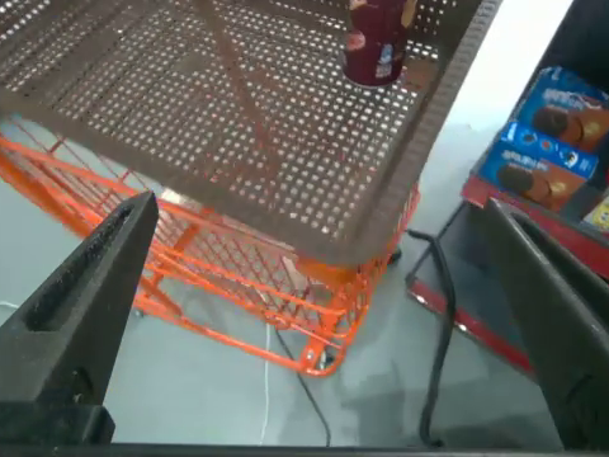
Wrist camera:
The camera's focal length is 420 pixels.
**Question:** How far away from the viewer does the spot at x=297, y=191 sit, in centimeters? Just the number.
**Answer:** 38.8

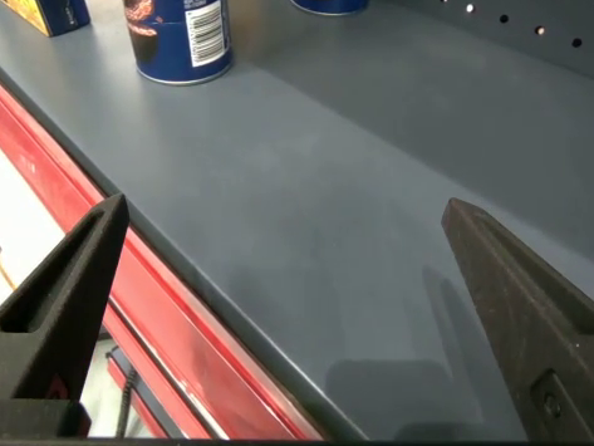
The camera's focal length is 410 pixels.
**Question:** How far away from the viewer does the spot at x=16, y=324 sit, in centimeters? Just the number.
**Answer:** 7.3

